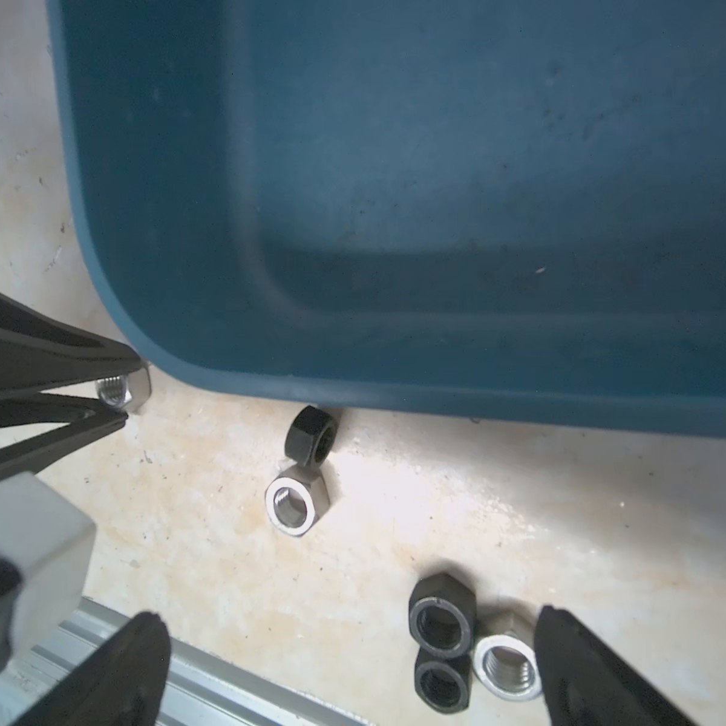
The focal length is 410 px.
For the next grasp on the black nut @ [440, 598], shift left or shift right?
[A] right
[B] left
[A]

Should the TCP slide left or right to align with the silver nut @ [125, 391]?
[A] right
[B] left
[B]

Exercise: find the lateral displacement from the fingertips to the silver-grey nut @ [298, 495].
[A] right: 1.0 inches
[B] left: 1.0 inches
[B]

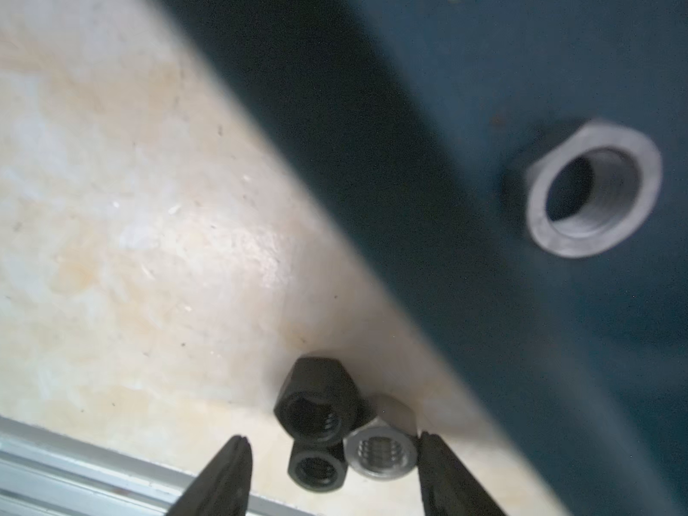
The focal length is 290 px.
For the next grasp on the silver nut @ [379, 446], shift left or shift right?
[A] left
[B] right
[B]

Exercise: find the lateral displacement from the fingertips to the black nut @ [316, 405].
Left: 0.3 inches.

